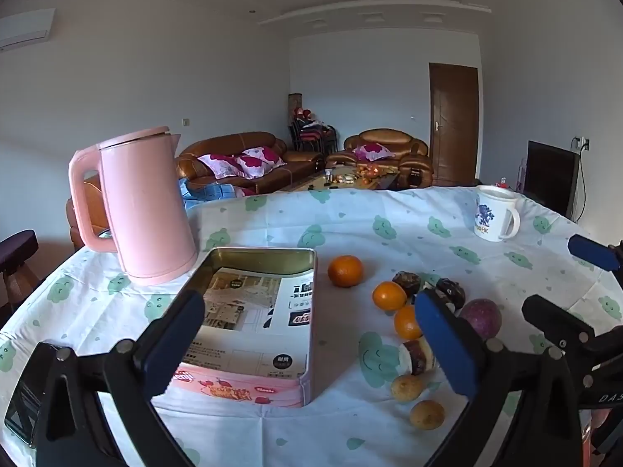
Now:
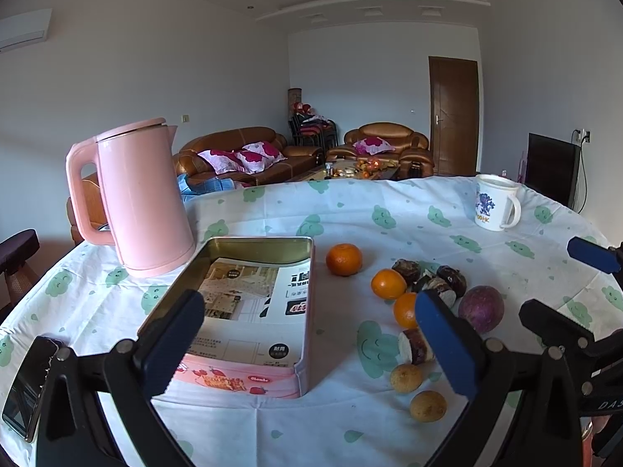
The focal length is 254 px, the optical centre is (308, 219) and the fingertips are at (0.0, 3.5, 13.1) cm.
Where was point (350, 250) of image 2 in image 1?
[351, 261]
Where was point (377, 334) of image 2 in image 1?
[378, 345]
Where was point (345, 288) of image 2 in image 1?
[347, 299]
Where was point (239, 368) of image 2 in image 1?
[245, 379]
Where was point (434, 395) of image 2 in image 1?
[433, 404]
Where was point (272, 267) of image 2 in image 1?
[274, 277]
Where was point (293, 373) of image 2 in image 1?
[298, 384]
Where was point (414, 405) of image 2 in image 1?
[414, 414]
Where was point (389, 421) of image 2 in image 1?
[390, 428]
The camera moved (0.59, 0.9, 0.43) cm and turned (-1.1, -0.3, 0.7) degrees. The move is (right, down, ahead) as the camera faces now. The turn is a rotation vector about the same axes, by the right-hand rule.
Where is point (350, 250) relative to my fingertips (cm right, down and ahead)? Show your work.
Match in image 1: (351, 261)
Lens distortion: small
Without the rotation = (351, 261) rotated by (1.1, 0.3, -0.7) degrees = (353, 256)
Shift in y = 256 − 250 = 6 px, too small to triangulate
Depth ≈ 32.3 cm
Right of the camera = (x − centre x) × depth ÷ focal length = (350 − 308) × 32.3 ÷ 254 = 5.3 cm
Down from the camera = (y − centre y) × depth ÷ focal length = (250 − 219) × 32.3 ÷ 254 = 3.9 cm
From the fingertips = (right, down, depth) − fingertips = (5.3, 3.9, 32.3) − (0.0, 3.5, 13.1) = (5.3, 0.4, 19.2) cm
Between the fingers? no
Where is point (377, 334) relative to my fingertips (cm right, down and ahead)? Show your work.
Match in image 1: (378, 345)
Lens distortion: too large to triangulate
Depth ≈ 22.8 cm
Right of the camera ≈ 6.8 cm
Down from the camera ≈ 11.5 cm
From the fingertips = (right, down, depth) − fingertips = (6.8, 11.5, 22.8) − (0.0, 3.5, 13.1) = (6.8, 8.0, 9.7) cm
Between the fingers? no
